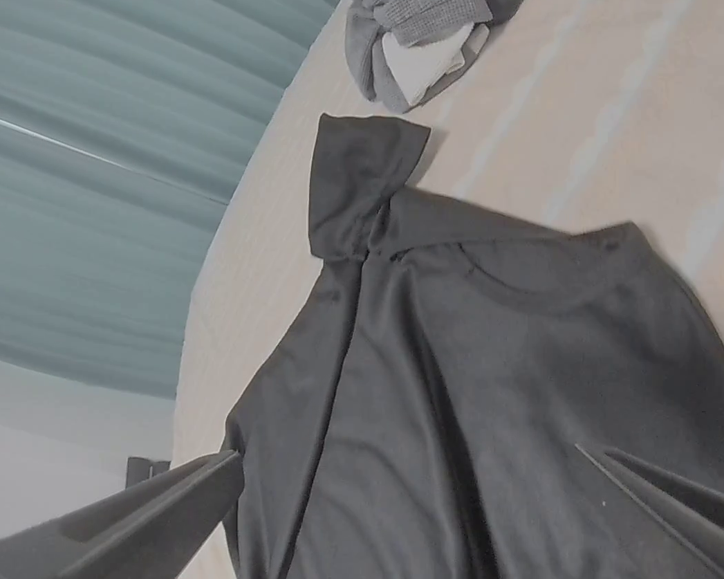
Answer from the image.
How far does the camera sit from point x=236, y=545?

39.5 cm

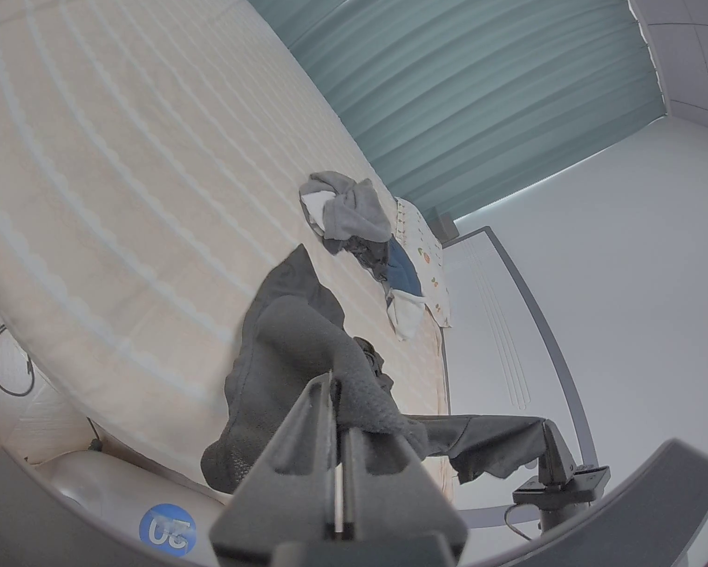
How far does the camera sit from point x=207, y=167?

31.1 cm

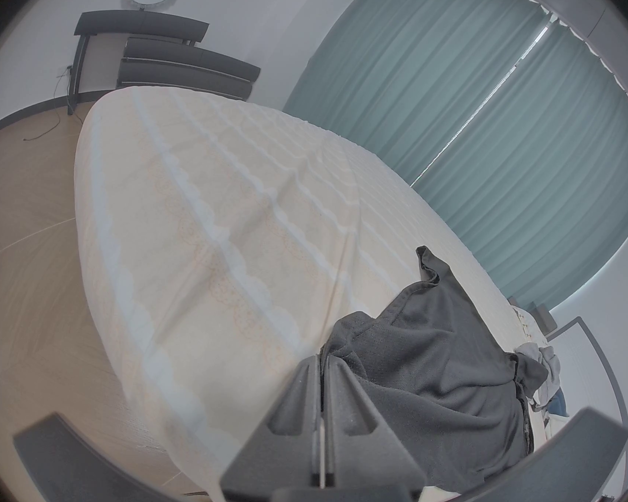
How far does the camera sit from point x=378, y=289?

19.6 cm

